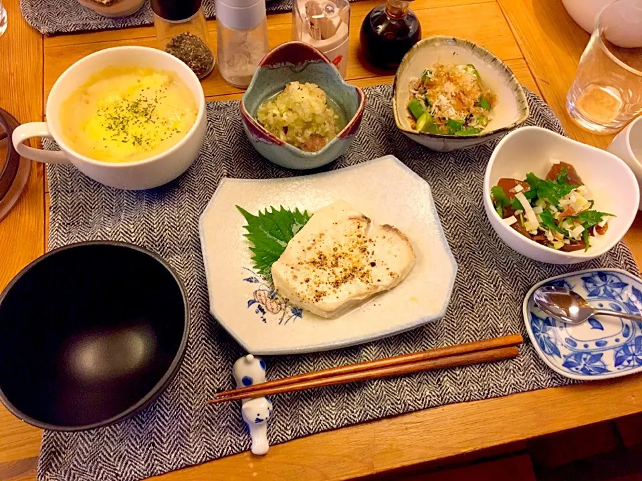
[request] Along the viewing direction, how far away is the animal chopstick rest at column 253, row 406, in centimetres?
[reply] 47.2 centimetres
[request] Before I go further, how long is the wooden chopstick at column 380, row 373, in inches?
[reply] 9.0 inches
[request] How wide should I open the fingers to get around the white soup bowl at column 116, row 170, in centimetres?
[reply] 10.6 centimetres
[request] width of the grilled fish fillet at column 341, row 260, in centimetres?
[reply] 7.8 centimetres
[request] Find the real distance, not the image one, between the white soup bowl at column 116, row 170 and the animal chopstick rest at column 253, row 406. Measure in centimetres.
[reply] 19.7 centimetres
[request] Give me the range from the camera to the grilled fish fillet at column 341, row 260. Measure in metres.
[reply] 0.525 metres
